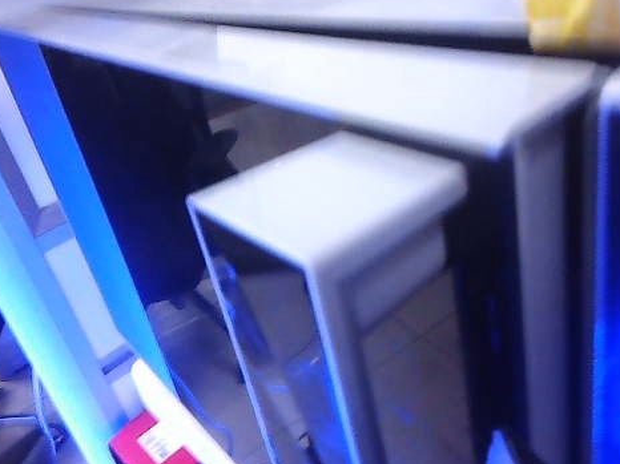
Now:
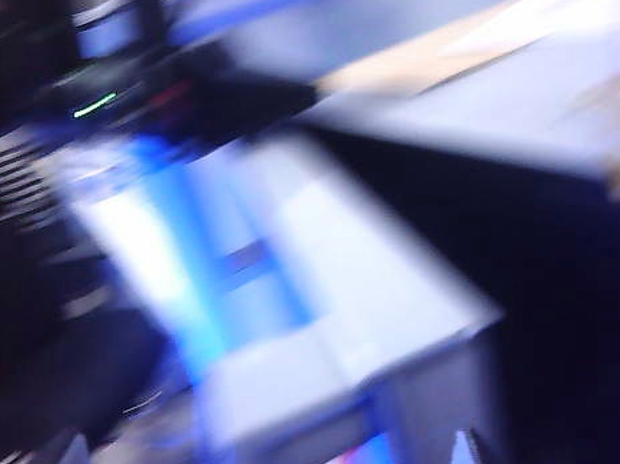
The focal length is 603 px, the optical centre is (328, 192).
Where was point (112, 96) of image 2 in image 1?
out of view
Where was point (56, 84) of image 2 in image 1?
out of view
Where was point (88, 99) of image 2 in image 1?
out of view
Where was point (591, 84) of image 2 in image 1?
out of view
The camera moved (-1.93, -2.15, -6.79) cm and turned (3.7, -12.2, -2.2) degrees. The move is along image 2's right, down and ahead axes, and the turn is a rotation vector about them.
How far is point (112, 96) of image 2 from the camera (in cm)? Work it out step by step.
Same point in image 1: out of view, so can't triangulate
Depth by eye ≈ 33.7 cm
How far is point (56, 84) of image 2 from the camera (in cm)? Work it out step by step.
Same point in image 1: out of view, so can't triangulate
Depth by eye ≈ 35.7 cm
